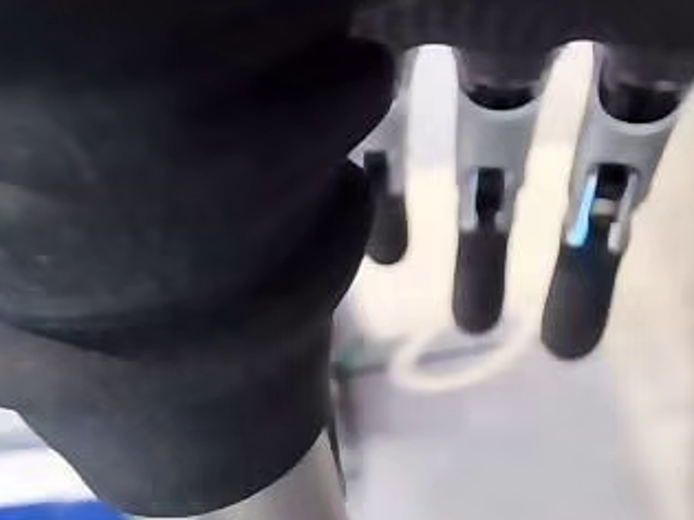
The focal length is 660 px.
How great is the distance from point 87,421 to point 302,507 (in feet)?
0.093

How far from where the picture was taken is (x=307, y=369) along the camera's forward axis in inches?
2.93

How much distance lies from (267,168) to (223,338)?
0.060 feet

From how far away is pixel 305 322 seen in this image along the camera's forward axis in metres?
0.069

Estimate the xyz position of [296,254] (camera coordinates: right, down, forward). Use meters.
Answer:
(-0.005, 0.000, 0.065)

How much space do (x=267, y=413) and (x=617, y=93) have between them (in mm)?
79

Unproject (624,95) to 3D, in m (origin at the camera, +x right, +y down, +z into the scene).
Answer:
(0.047, -0.028, 0.110)

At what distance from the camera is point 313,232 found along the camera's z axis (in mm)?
66

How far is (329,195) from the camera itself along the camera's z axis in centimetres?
6.6

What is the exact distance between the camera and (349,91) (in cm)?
5.9

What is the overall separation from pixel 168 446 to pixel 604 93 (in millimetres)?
90

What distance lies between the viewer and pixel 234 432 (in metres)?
0.074

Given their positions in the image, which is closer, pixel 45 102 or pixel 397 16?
pixel 45 102

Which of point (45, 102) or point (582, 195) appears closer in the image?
point (45, 102)

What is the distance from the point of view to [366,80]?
6.1 cm

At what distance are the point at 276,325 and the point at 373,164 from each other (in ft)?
0.274

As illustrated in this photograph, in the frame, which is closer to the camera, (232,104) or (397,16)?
(232,104)

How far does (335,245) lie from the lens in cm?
6.9

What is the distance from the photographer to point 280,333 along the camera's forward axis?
0.068m

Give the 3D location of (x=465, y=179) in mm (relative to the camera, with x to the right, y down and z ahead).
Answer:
(28, -19, 159)

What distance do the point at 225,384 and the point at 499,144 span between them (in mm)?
96

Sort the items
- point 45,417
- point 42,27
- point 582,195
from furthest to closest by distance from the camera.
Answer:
point 582,195, point 45,417, point 42,27

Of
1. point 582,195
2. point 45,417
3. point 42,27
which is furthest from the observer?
point 582,195
